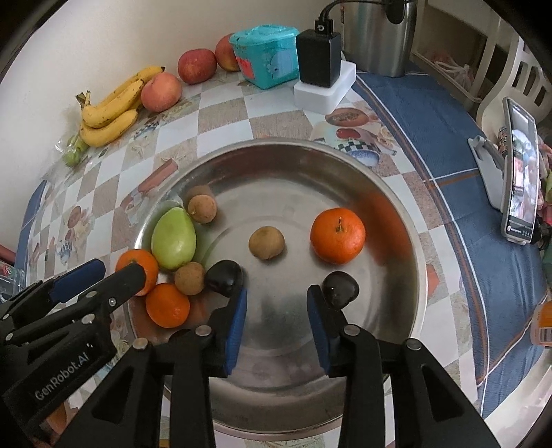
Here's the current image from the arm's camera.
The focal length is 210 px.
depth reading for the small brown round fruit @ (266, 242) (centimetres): 15
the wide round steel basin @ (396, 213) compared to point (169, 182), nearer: wide round steel basin @ (396, 213)
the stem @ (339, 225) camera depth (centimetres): 13
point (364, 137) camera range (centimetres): 20
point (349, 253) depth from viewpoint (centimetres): 14
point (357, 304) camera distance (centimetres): 15
